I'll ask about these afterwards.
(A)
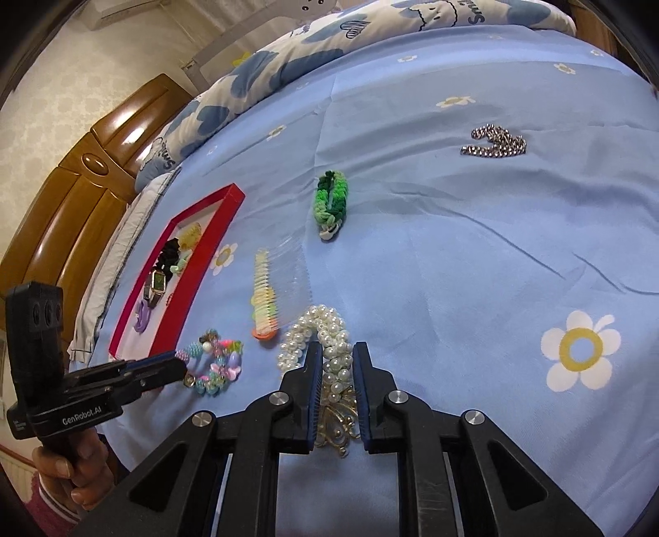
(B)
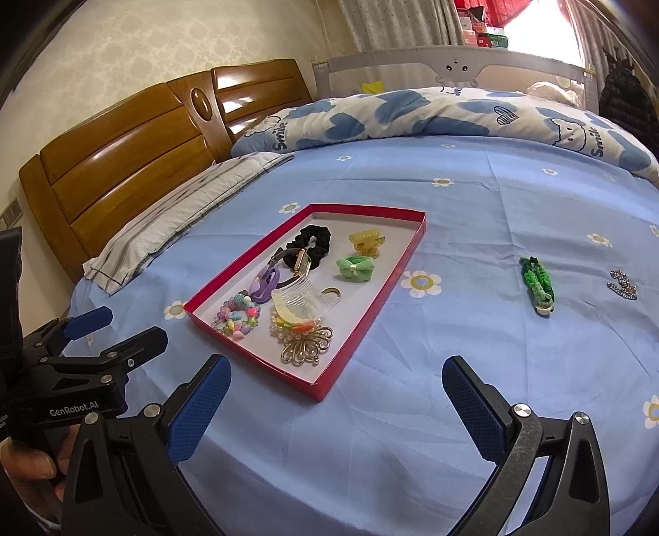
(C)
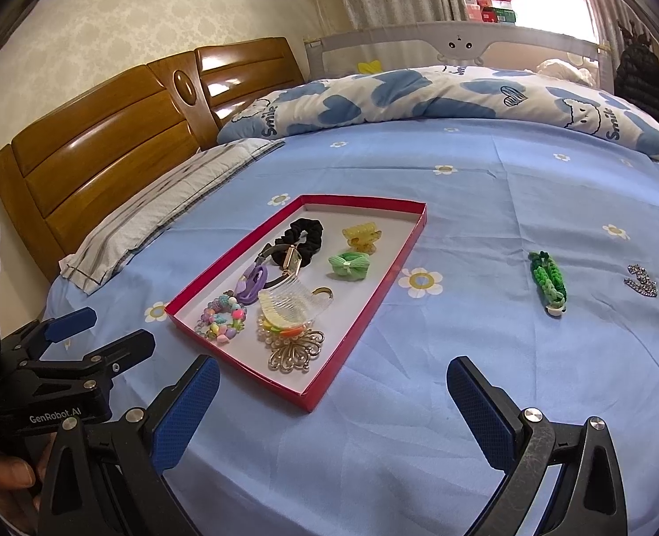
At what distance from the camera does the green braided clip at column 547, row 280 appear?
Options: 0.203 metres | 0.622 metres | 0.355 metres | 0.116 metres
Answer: 0.203 metres
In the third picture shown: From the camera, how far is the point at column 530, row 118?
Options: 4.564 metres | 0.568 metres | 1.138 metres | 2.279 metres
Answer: 0.568 metres
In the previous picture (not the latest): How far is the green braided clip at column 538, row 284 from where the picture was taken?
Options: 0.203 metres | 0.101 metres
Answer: 0.203 metres
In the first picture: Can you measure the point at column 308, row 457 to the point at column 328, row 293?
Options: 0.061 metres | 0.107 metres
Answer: 0.107 metres
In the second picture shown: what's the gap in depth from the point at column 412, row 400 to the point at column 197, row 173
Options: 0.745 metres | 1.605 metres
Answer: 0.745 metres
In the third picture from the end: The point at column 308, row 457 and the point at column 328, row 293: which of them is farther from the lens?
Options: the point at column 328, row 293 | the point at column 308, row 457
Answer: the point at column 328, row 293
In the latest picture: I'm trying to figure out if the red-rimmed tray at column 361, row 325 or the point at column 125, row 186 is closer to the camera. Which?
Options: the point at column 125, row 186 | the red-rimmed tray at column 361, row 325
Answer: the red-rimmed tray at column 361, row 325
